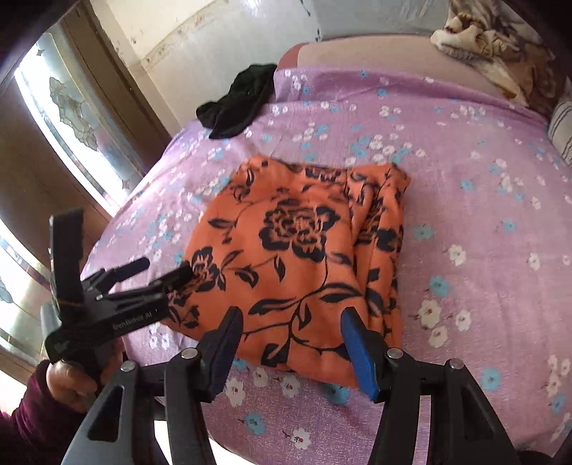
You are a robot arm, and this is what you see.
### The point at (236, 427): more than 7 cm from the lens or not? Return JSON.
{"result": true}

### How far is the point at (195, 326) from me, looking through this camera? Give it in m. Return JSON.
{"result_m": 0.165}

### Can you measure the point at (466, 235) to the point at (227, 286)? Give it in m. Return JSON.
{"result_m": 0.252}

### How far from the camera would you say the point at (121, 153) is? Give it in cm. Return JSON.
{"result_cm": 81.8}

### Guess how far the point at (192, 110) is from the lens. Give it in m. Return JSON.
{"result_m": 0.974}

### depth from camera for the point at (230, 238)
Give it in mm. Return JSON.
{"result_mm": 212}

